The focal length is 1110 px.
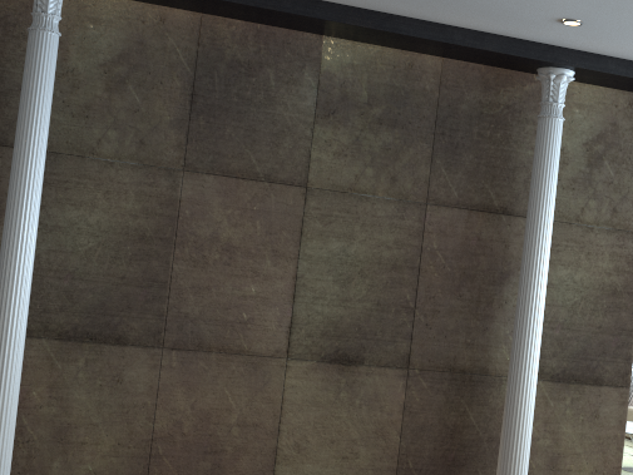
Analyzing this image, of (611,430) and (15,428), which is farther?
(611,430)

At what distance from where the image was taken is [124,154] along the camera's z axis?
20.5 feet

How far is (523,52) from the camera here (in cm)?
640

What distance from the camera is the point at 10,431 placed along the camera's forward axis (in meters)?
5.82

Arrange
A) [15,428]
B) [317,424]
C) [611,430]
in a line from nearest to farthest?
[15,428]
[317,424]
[611,430]

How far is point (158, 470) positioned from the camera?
6.29 metres

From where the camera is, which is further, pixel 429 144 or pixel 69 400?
pixel 429 144

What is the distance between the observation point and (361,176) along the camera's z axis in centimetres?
659

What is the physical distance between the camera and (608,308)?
7.02 meters

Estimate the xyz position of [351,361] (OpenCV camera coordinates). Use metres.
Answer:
(0.21, 0.74, 6.58)

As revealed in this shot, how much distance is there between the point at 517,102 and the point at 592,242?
1.02 m

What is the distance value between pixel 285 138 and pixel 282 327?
1.10m

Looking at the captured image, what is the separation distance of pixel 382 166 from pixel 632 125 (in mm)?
1724

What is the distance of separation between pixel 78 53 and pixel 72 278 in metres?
1.23

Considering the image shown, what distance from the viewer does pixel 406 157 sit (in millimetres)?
6667

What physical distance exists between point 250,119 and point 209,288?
3.26ft

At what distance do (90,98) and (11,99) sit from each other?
0.41 metres

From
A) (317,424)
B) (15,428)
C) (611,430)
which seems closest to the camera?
(15,428)

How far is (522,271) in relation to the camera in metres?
6.62

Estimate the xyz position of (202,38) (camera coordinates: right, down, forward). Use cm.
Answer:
(-64, -113, 635)

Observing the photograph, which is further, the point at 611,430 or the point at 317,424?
the point at 611,430

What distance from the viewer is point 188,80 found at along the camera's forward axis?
6.33m

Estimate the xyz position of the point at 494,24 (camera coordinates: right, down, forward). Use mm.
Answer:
(988, -1182, 6125)
